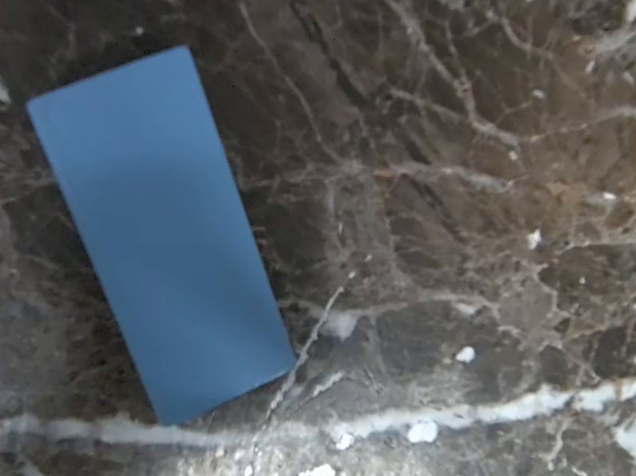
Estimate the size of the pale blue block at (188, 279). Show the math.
Actual size ~ 6.0 cm
Edges: (105, 72), (236, 396)
Apparent size = sqrt((236 - 105)**2 + (396 - 72)**2) = 349 px
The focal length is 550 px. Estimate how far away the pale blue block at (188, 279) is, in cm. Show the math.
Depth = focal length * actual size / apparent size = 550 * 6.0 / 349 = 9.5 cm
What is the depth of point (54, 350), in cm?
11.2
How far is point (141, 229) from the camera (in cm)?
9.8
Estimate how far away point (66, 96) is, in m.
0.09
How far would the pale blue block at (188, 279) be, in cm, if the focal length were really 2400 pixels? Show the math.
Depth = focal length * actual size / apparent size = 2400 * 6.0 / 349 = 41.3 cm
